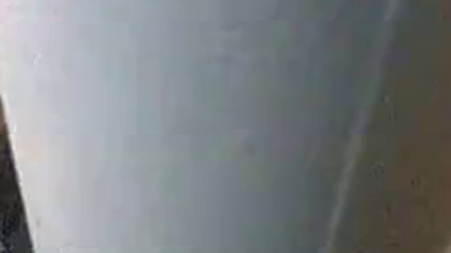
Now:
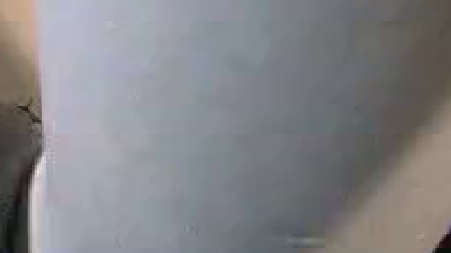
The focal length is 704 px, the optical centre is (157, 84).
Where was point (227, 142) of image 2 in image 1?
out of view
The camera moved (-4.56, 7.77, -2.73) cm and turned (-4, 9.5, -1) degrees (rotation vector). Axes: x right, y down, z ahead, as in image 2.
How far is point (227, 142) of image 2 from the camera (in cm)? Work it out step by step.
In image 1: out of view, so can't triangulate
Depth ≈ 5.4 cm
